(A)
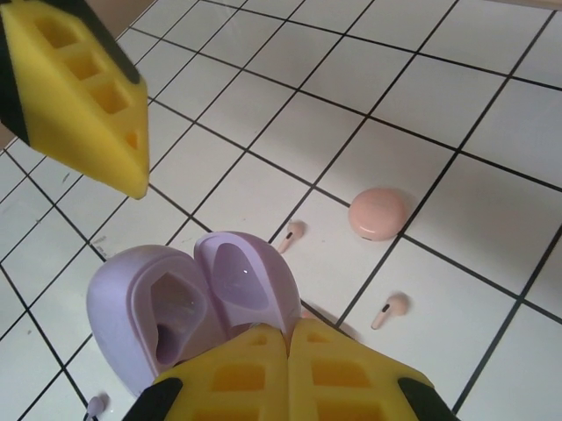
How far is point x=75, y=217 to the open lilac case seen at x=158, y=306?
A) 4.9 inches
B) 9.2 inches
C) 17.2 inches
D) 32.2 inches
C) 17.2 inches

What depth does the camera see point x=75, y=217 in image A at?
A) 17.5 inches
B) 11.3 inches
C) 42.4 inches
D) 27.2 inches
A) 17.5 inches

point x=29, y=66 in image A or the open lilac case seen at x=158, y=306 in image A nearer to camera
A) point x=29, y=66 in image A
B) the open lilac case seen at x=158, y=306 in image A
B) the open lilac case seen at x=158, y=306 in image A

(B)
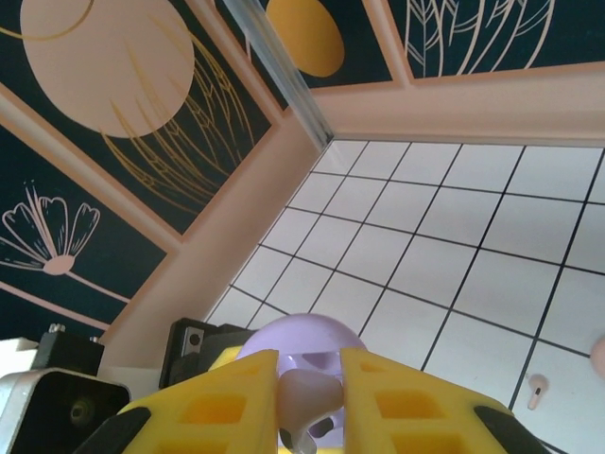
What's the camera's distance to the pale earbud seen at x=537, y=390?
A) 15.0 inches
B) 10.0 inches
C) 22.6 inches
A) 15.0 inches

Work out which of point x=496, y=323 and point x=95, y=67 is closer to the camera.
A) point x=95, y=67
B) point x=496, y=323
B) point x=496, y=323

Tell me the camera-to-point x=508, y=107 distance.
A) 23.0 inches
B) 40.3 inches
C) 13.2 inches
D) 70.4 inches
A) 23.0 inches

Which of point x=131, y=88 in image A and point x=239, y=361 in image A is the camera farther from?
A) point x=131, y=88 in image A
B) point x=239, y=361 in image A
A) point x=131, y=88 in image A

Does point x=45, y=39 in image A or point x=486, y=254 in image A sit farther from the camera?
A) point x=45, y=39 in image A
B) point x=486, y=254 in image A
B) point x=486, y=254 in image A

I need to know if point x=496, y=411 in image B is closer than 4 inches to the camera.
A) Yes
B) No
A) Yes

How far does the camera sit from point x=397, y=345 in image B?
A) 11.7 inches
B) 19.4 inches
B) 19.4 inches

